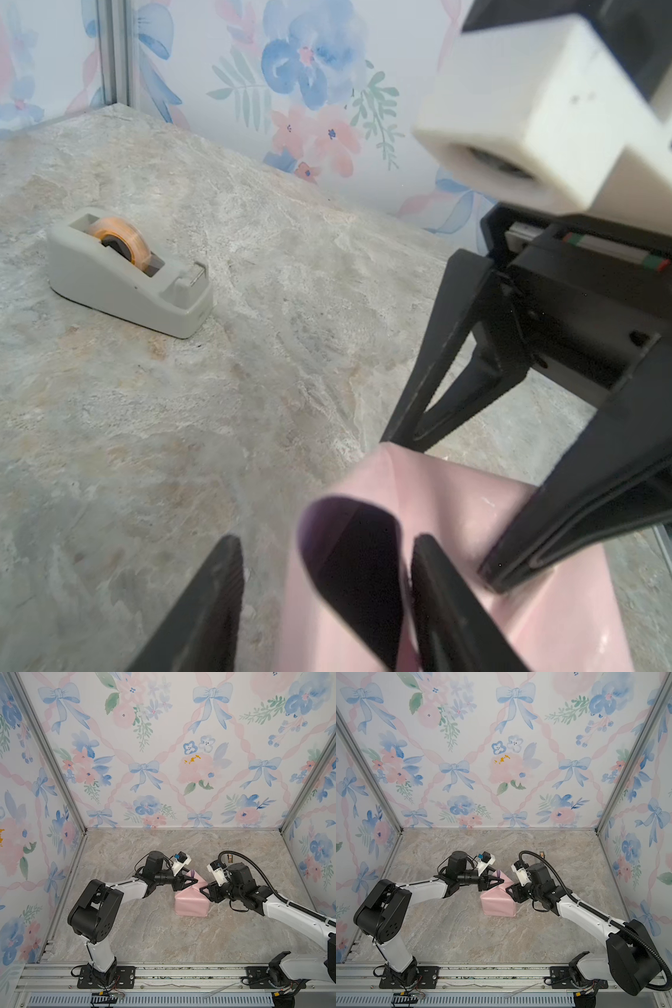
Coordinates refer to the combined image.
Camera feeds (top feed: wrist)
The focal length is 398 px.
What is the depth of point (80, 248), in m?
0.289
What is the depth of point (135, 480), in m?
0.235
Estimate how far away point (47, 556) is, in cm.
19.9
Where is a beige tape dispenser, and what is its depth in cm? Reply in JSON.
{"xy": [129, 276], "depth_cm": 29.7}
